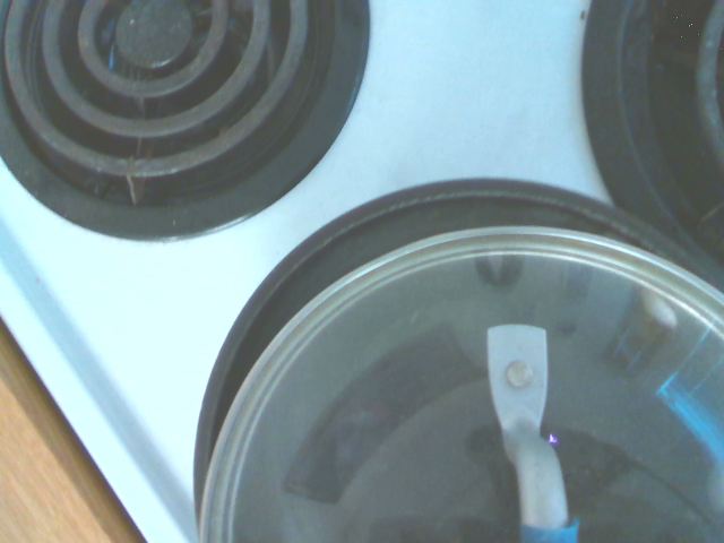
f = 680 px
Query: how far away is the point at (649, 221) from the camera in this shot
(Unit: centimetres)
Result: 27.5
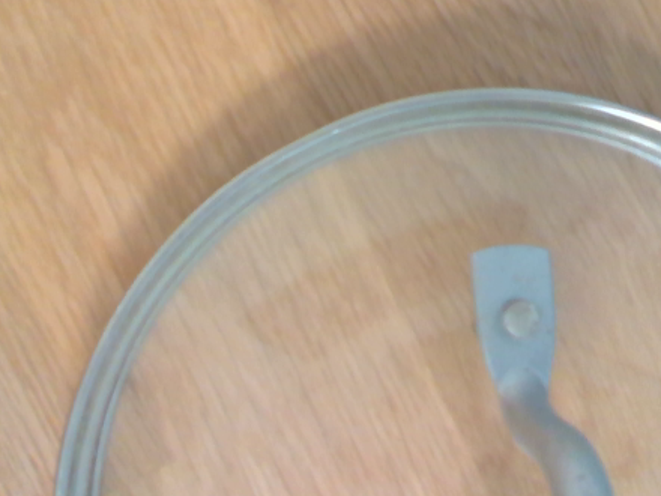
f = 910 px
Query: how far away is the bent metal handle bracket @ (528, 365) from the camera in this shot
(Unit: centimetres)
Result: 18.3
